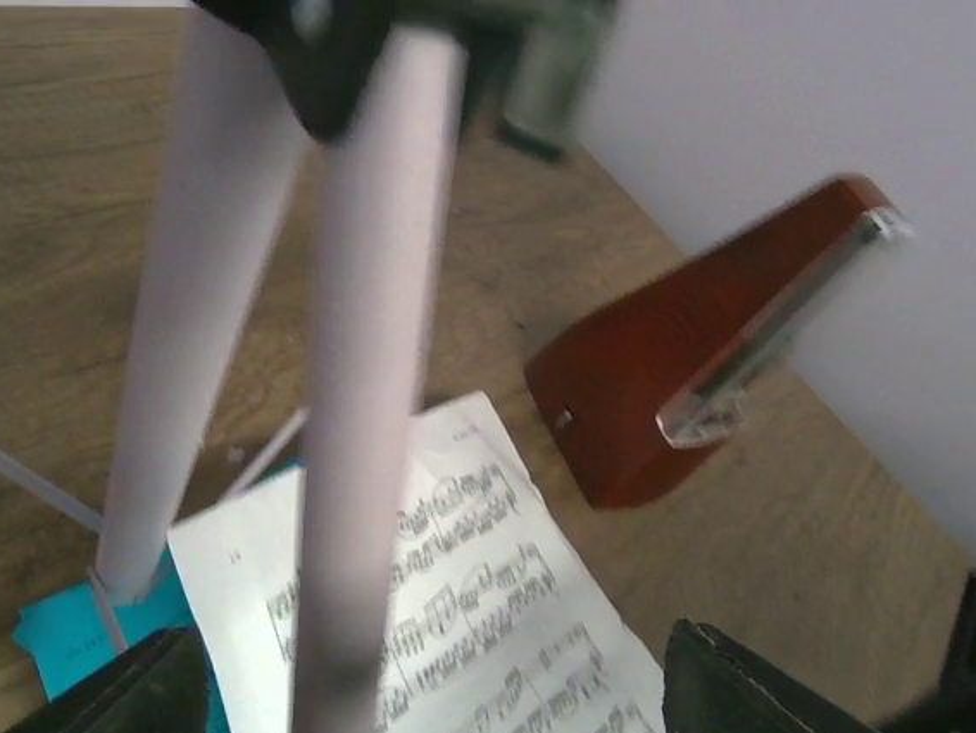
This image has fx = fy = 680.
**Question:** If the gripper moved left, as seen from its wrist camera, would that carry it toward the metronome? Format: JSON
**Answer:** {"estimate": "no"}

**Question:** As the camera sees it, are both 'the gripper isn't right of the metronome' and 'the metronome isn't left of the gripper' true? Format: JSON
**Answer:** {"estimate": "yes"}

